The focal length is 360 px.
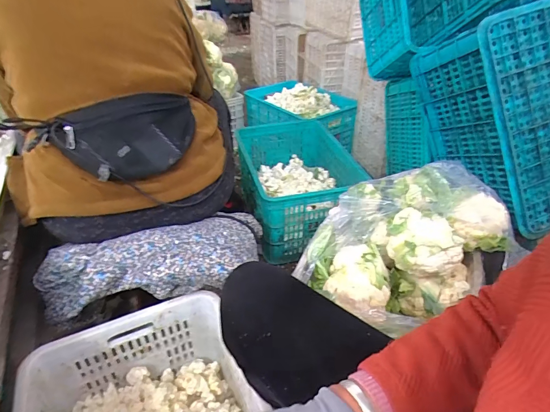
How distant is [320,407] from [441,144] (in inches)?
35.07

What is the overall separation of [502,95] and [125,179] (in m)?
0.792

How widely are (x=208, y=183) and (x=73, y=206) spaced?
0.860 feet

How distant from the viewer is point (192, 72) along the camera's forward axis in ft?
2.692

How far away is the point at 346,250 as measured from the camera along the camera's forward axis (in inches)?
32.64

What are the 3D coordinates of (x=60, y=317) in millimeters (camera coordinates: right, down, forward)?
(-413, 214, 688)

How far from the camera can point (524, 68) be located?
2.503ft

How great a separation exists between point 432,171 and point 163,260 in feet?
2.144

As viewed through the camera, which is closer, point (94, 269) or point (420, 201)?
point (94, 269)

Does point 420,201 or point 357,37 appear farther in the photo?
point 357,37

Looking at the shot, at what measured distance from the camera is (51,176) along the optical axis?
674 millimetres

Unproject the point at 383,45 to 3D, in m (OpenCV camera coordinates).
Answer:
(0.332, -0.489, 1.088)

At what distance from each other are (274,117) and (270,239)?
82.6 cm

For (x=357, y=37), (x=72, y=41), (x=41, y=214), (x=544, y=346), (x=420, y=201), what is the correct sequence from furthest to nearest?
(x=357, y=37) → (x=420, y=201) → (x=41, y=214) → (x=72, y=41) → (x=544, y=346)

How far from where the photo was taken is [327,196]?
1.033 meters

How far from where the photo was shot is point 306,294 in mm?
501

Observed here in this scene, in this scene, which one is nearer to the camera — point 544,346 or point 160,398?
point 544,346

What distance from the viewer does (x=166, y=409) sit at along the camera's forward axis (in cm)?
68.9

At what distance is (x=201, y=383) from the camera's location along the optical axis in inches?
30.48

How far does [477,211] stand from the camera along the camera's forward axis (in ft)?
2.612

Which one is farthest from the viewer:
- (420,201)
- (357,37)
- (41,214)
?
(357,37)

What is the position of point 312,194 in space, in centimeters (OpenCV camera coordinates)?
(10.6, -3.2, 102.2)

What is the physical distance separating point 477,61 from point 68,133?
83.1 centimetres
